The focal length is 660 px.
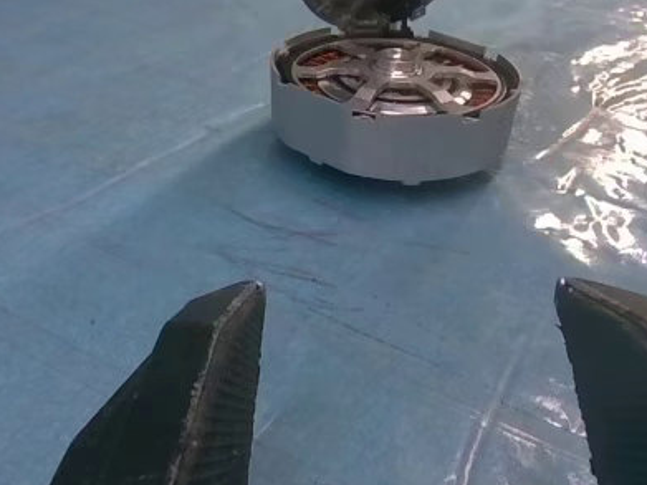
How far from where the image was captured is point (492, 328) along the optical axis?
0.176m

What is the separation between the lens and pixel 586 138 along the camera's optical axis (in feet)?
0.900

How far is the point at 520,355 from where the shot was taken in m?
0.169

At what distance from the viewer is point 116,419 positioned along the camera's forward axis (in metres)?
0.070

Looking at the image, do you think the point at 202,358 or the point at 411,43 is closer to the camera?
the point at 202,358

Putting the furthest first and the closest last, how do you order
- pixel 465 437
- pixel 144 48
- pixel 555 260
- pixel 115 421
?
pixel 144 48, pixel 555 260, pixel 465 437, pixel 115 421

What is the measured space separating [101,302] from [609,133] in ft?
0.725

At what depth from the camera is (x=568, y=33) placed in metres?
0.387

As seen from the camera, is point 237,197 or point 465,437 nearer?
point 465,437

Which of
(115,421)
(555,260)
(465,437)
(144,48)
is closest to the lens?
(115,421)

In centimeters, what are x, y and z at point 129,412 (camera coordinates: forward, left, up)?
(7.0, 2.1, -1.9)

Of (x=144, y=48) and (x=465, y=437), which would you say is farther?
(x=144, y=48)

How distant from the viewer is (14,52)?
32.0 centimetres

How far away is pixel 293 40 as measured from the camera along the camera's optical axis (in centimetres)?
24.0

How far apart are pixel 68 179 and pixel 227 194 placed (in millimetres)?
56

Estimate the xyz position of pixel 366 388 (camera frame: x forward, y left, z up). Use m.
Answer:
(0.157, -0.011, -0.036)

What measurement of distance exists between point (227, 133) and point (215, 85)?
0.050 m

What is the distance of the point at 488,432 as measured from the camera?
0.148 metres

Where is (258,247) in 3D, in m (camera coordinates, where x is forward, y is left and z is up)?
(0.198, 0.019, -0.002)

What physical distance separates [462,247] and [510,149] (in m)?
0.075

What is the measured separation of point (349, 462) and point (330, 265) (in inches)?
2.62

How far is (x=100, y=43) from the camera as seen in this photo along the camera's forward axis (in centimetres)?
33.2

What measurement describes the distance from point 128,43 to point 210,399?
0.300 meters
